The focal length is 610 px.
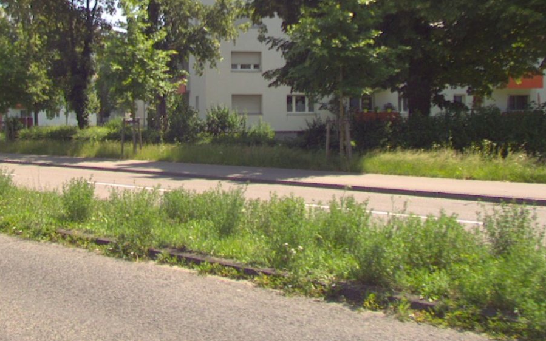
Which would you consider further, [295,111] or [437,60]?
[295,111]

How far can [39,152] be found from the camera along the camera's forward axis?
78.1 ft

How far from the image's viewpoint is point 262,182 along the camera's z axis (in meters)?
15.2

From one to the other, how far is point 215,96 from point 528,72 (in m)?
17.3

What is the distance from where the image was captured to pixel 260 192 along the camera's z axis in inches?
511

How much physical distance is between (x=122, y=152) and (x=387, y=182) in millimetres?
10960

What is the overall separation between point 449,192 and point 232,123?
14008 mm

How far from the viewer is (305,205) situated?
431 inches

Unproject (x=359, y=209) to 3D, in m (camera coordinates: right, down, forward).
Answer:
(1.38, 0.59, 10.63)

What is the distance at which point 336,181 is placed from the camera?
567 inches

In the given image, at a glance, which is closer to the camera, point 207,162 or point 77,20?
point 207,162

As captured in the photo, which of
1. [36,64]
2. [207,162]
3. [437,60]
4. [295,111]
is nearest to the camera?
[207,162]

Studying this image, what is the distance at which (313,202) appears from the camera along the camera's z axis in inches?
448

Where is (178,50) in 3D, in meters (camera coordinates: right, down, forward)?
(-4.09, -5.09, 26.00)

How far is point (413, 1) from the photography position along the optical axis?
19039 mm

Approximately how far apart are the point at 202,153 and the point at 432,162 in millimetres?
7346

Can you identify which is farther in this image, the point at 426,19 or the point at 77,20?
the point at 77,20

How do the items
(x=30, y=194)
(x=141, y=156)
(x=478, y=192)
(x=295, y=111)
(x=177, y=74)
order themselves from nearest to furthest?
(x=30, y=194) → (x=478, y=192) → (x=141, y=156) → (x=177, y=74) → (x=295, y=111)

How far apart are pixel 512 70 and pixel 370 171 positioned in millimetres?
12720

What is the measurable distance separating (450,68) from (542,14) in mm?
4570

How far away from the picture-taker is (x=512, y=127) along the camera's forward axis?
61.3ft

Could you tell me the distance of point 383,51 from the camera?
17006 mm

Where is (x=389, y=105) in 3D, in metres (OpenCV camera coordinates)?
(7.05, -4.00, 39.46)
